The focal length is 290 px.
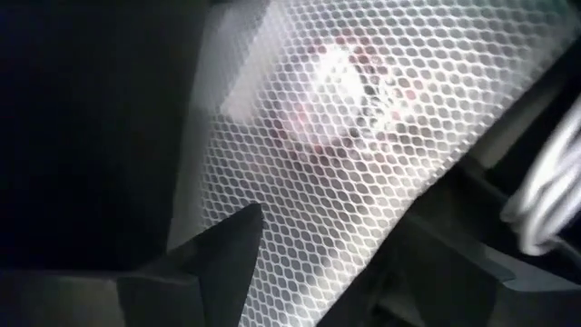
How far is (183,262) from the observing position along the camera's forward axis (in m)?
0.061

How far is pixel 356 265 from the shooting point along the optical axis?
4.18 inches

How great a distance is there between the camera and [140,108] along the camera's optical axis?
142mm

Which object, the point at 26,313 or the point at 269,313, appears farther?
the point at 269,313

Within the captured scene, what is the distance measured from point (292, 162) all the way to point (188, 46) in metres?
0.088

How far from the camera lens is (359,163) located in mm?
106

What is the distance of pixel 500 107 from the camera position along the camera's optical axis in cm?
9.5

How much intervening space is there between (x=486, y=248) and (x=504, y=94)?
0.179 feet

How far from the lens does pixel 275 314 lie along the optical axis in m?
0.112

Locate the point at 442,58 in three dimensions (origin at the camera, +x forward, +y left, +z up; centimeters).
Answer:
(10.0, -5.1, 3.7)

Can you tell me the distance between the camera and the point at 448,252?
2.67 inches

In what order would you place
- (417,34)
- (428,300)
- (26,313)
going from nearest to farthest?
(26,313) < (428,300) < (417,34)

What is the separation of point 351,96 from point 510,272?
72 millimetres

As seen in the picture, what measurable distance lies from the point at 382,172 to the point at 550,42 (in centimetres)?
6.6

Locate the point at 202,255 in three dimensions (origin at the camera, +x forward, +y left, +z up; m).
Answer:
(0.064, 0.020, -0.019)

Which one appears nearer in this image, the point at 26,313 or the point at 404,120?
the point at 26,313

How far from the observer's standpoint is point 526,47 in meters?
0.094
